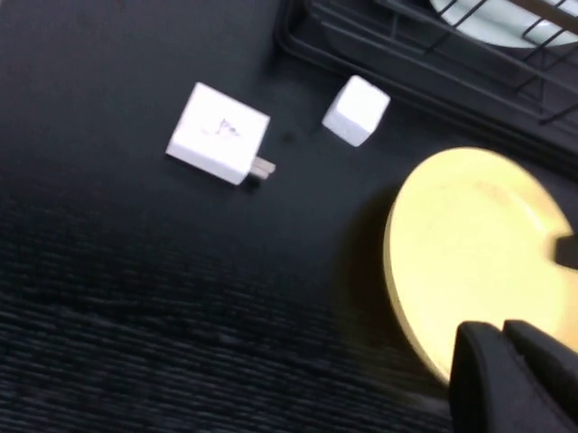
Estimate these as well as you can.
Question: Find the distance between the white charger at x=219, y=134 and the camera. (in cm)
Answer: 36.3 cm.

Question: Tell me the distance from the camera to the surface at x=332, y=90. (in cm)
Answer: 44.2 cm.

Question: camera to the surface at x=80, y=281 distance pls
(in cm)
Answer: 32.8 cm.

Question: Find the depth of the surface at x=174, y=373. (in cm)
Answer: 33.1 cm.

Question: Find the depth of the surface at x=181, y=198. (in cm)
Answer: 36.8 cm.

